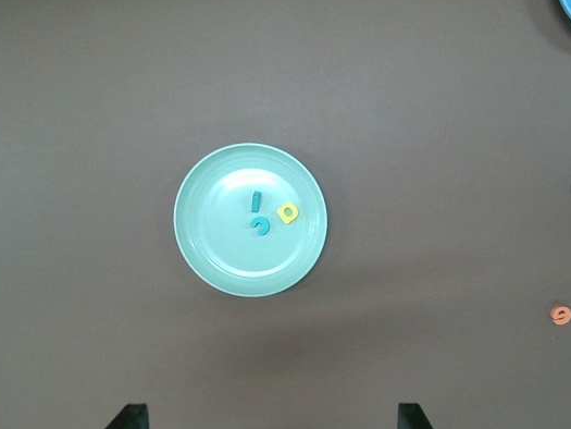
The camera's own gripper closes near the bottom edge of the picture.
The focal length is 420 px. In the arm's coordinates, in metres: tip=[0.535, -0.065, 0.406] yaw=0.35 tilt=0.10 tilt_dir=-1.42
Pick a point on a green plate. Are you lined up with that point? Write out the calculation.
Green plate: pixel (250, 254)
Going straight down, the gripper lands at: (299, 243)
Error right in the picture ~ -0.066 m
Error up in the picture ~ -0.014 m
Picture right, in the arm's axes = (cos(yaw), sin(yaw)) = (cos(0.35), sin(0.35)) = (0.939, 0.343)
Picture up, in the arm's axes = (-sin(yaw), cos(yaw)) = (-0.343, 0.939)
Move = error right * picture right + error up * picture up = -0.066 * (0.939, 0.343) + (-0.014) * (-0.343, 0.939) = (-0.057, -0.036) m
Goal = tip + move = (0.535, -0.065) + (-0.057, -0.036) = (0.478, -0.101) m
Length of the move = sqrt((-0.057)**2 + (-0.036)**2) = 0.067 m
Lined up (within 0.02 m)? 0.067 >= 0.02, so no
